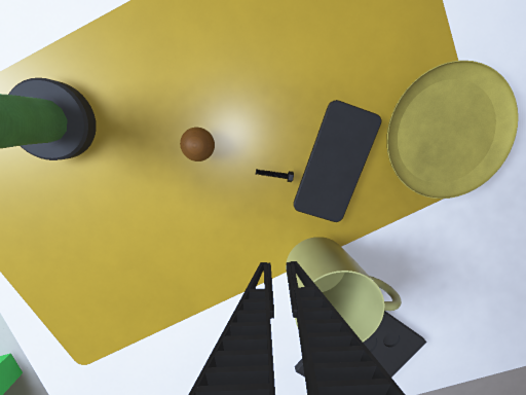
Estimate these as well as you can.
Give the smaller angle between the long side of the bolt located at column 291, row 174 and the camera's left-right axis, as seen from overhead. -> around 9 degrees
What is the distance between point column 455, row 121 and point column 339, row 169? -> around 160 mm
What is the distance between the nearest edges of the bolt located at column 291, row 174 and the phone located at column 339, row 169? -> around 12 mm
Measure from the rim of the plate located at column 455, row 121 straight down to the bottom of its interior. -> around 11 mm
